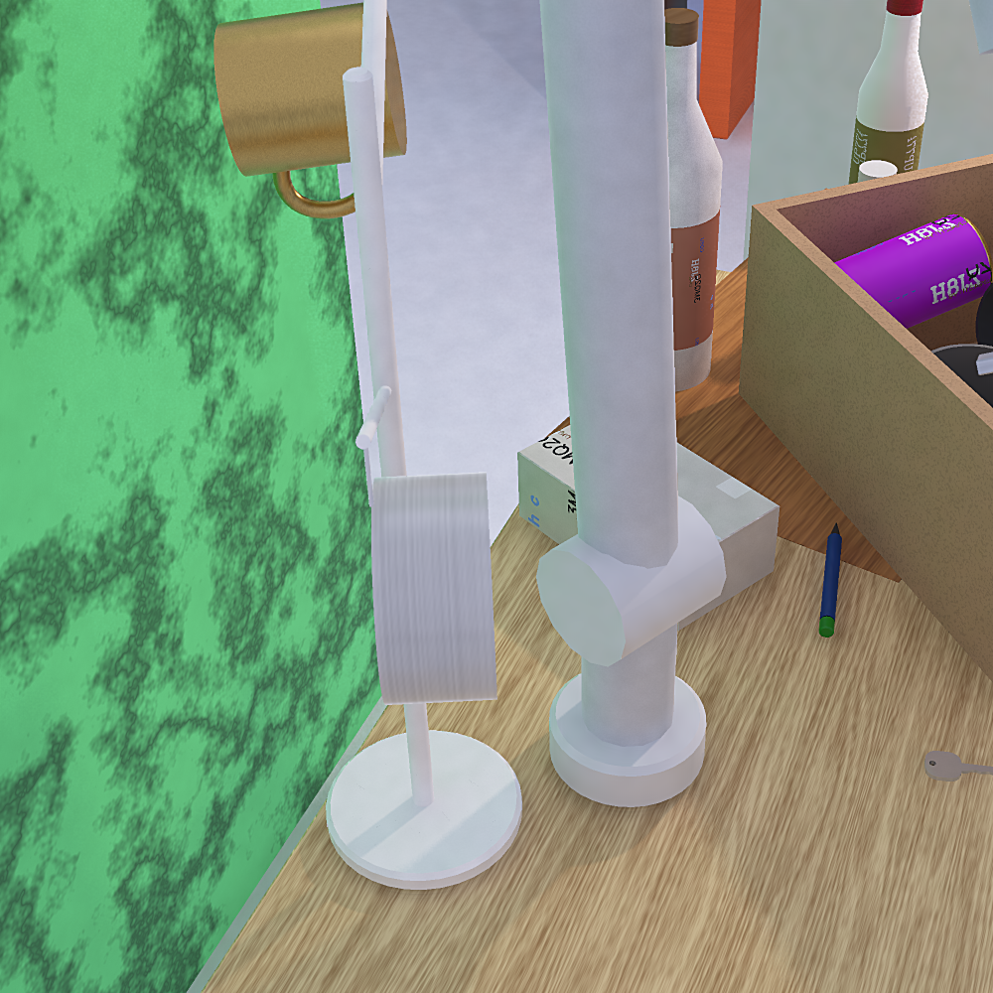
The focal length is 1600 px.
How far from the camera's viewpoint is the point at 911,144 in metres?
1.423

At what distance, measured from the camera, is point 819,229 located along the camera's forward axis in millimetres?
1218

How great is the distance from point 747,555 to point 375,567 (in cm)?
49.9

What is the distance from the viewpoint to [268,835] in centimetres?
176.9

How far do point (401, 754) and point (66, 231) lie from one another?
1.603 ft

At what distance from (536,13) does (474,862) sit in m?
3.122

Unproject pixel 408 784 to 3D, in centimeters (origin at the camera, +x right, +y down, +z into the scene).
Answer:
(-5.3, 17.4, 96.5)

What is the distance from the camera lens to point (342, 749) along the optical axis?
191.2 cm

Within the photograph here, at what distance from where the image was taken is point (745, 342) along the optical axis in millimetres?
1267

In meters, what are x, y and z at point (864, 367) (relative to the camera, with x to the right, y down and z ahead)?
(0.251, -0.088, 1.096)

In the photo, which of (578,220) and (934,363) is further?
(934,363)

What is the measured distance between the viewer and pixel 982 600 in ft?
3.356

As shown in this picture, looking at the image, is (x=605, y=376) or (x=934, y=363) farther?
(x=934, y=363)

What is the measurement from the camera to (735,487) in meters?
1.109

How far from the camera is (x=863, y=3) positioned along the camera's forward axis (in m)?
1.570

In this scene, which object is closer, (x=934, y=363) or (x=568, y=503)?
(x=934, y=363)

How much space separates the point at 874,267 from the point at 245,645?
76.3cm
